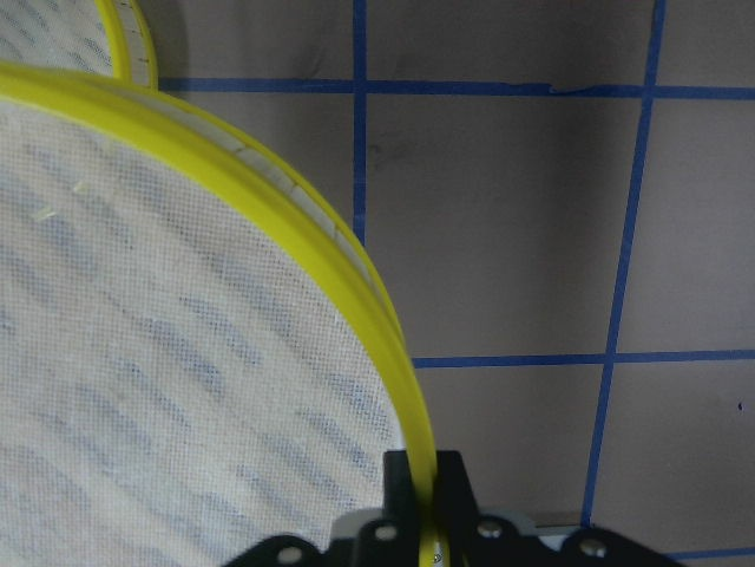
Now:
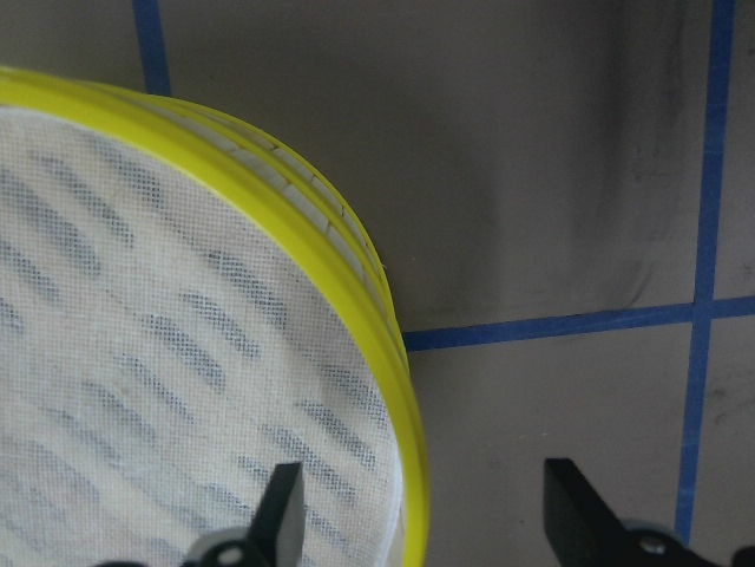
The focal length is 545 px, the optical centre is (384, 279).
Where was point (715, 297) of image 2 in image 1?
[367, 78]
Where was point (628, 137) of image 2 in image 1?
out of view
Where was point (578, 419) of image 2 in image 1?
[282, 154]
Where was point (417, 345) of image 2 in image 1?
[174, 87]
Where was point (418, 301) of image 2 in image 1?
[173, 57]
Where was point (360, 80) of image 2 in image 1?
out of view
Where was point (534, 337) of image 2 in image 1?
[250, 91]
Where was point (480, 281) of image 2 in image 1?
[213, 48]
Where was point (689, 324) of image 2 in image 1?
[351, 95]
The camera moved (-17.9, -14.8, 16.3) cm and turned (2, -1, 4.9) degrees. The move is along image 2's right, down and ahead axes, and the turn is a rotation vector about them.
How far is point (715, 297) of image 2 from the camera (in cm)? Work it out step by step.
Same point in image 1: (367, 78)
Lens distortion: small
Corrected for the turn = (367, 78) rotated by (-2, 1, -4.9) degrees = (361, 101)
Disparity in x = 361 - 715 = -354 px
Pixels from centre = 361 - 384 = -23 px
Depth = (focal length · move right - pixels from centre · move ahead) / disparity = (545 · (-17.9) - (-23) · 16.3) / (-354) = (-9755.5 - (-374.9)) / (-354) = -9380.6 / (-354) = 26.5 cm
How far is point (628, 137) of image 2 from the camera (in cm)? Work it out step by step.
Same point in image 1: out of view, so can't triangulate
Estimated depth ≈ 24.1 cm
